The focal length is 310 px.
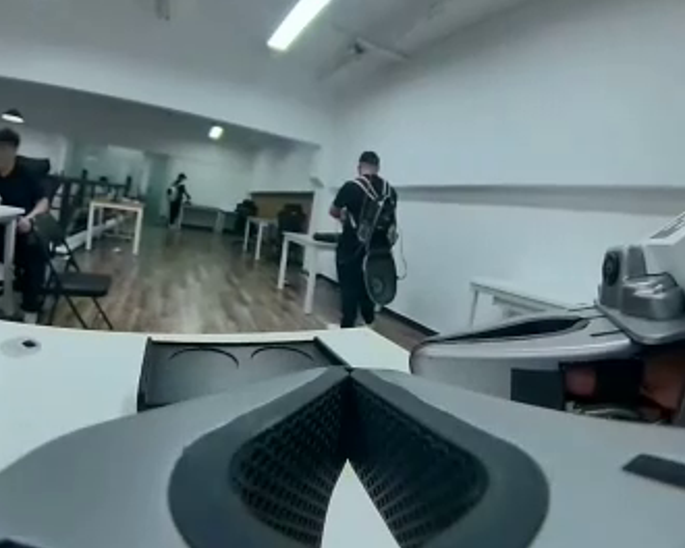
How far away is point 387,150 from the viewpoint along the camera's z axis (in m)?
3.44

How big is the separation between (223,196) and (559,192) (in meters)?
5.61

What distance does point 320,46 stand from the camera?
3.39 metres

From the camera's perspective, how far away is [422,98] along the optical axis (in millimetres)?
2924

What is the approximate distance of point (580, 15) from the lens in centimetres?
145.7

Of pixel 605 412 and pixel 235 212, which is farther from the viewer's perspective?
pixel 235 212

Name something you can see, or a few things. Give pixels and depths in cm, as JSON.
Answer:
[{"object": "black box", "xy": [223, 368], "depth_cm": 36.1}]

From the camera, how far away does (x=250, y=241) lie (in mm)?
6266

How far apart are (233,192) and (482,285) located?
5.26 m

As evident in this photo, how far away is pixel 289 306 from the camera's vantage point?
3.39 metres

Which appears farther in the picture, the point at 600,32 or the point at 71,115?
the point at 71,115

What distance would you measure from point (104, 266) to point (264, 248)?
9.680 ft

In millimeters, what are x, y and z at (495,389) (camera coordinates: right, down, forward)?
(67, 53, 133)

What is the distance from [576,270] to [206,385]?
7.661ft

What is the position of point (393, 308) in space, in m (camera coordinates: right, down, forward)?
(0.567, 0.390, 3.537)

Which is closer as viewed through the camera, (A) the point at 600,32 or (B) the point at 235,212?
(A) the point at 600,32

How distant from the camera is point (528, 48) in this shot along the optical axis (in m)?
1.87

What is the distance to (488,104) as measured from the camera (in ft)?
7.47
